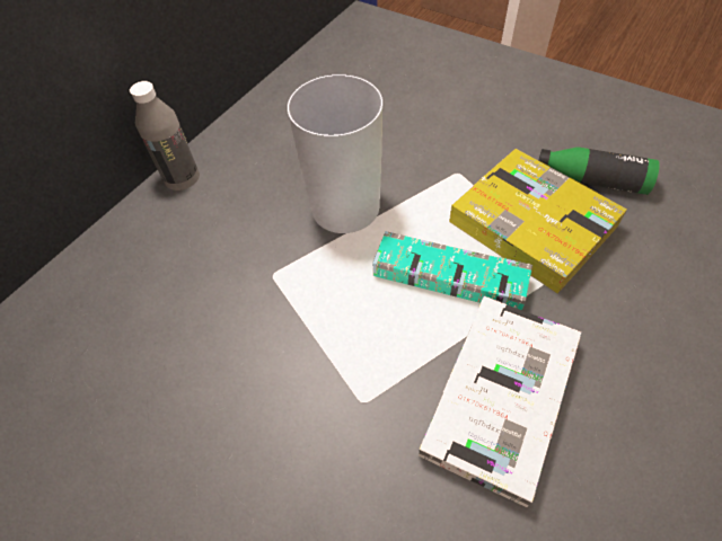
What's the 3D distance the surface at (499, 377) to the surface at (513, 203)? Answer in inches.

10.4

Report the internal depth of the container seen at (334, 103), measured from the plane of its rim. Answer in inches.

7.5

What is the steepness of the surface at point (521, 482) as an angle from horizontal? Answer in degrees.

0

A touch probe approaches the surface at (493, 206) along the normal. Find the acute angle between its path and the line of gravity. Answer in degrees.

0

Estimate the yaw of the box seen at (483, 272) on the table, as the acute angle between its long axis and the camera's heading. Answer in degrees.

68

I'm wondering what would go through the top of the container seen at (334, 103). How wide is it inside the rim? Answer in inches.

4.6

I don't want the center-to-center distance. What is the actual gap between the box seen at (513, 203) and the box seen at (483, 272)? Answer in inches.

0.2

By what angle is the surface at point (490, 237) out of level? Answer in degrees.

89

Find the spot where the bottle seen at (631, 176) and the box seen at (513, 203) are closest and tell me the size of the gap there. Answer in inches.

0.3

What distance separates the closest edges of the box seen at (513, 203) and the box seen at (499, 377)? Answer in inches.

2.4

